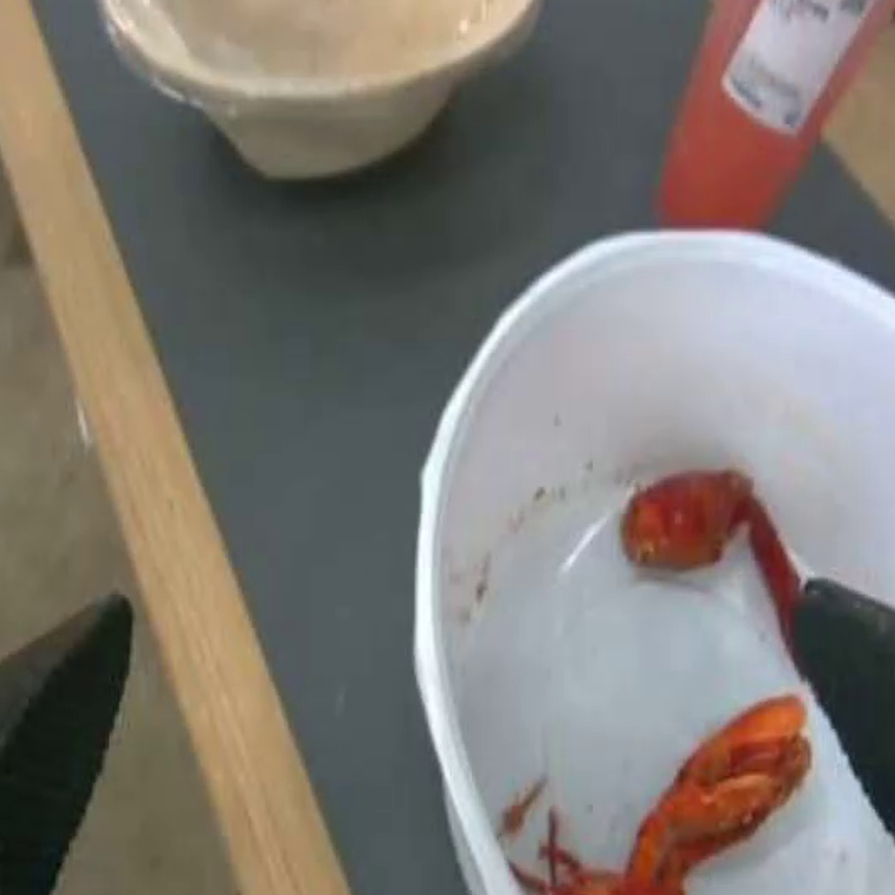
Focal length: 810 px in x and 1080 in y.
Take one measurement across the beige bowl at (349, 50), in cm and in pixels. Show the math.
Actual size ≈ 16.8 cm
Edges: (120, 50), (507, 50)
Size in the image = 507 - 120 = 387 px
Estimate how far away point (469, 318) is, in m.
0.381
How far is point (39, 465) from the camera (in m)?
1.201
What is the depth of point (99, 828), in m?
1.073
